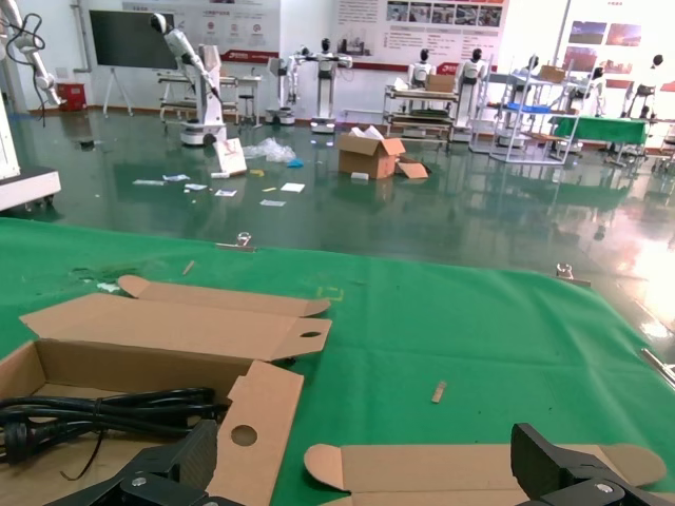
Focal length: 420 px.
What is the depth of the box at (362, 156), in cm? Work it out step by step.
True span ≈ 54.2 cm
Opposite edges: (340, 155), (394, 159)
Apparent span = √((394 - 340)² + (159 - 155)²) = 54 px
Depth = focal length × true span / apparent span = 420 × 54.2 / 54 = 421.6 cm
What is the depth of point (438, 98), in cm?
515.8
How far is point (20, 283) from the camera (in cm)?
58.6
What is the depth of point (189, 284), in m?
0.62
